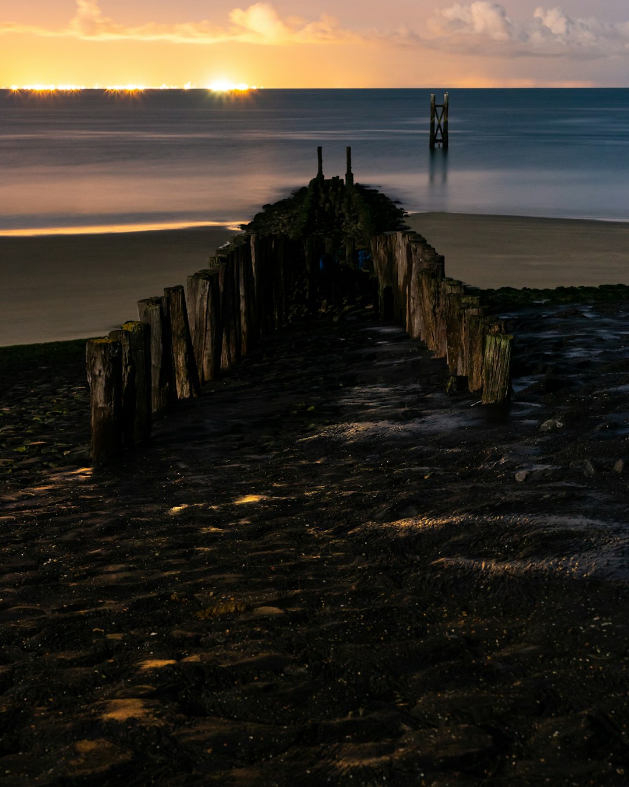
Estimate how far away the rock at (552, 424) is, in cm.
562.5
